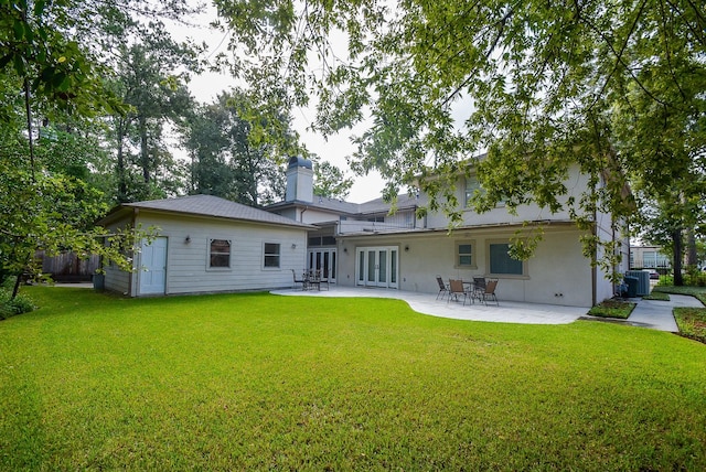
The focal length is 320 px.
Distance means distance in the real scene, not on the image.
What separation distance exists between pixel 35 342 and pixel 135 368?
8.77 ft

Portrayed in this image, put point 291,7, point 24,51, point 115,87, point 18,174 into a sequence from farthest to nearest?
point 115,87
point 291,7
point 18,174
point 24,51

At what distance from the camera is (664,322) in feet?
26.8

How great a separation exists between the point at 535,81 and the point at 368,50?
2.29 m

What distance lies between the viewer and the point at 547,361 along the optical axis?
4848 mm

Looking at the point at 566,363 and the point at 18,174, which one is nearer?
the point at 18,174

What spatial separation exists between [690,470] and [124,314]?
32.6 feet

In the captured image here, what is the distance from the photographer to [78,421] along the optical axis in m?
2.88

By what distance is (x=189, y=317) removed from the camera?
780cm

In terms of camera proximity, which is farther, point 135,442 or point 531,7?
point 531,7

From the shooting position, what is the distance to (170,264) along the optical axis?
38.4 feet

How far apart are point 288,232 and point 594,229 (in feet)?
39.4

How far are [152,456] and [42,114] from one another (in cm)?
315

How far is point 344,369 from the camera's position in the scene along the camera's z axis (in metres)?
4.30

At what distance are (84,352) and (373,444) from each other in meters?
4.77

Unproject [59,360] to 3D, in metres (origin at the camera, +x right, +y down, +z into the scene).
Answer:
(-4.11, 1.74, 4.47)

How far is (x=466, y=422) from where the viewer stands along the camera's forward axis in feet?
9.91

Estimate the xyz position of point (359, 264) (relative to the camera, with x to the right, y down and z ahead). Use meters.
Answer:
(0.33, 1.54, 17.47)

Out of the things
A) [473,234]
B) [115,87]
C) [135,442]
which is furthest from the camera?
[115,87]

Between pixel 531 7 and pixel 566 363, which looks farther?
pixel 566 363

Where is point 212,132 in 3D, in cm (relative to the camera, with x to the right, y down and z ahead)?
(-1110, -814, 2522)

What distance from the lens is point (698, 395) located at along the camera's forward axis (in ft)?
12.3

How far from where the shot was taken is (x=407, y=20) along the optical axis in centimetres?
445
